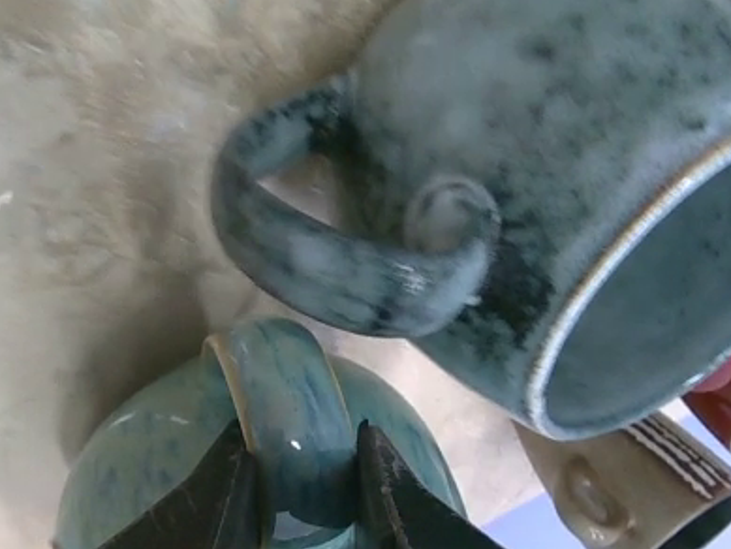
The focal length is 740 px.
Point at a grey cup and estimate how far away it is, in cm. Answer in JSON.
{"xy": [594, 166], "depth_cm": 11.7}
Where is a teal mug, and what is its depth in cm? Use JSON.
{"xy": [297, 401], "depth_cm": 12.6}
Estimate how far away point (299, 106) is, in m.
0.143
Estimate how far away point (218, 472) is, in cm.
10.9
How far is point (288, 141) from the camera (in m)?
0.143
